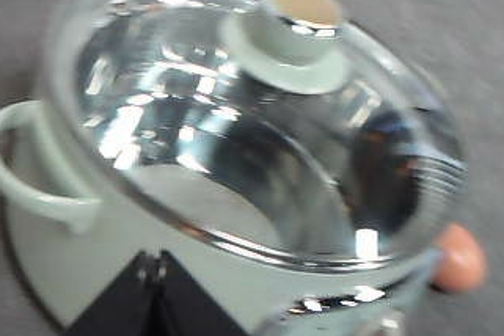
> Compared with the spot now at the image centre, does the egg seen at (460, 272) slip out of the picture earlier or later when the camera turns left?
Earlier.
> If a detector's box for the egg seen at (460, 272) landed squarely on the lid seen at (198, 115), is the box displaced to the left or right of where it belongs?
Left.
